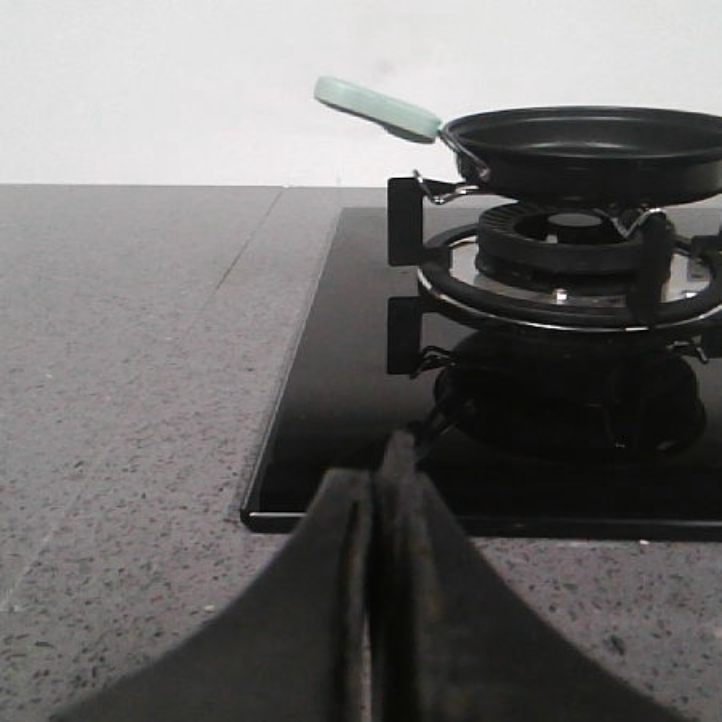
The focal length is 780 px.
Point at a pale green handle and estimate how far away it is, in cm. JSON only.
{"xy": [407, 119], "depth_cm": 36.4}
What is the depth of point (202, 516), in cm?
25.8
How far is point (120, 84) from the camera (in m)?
0.685
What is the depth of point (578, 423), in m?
0.308
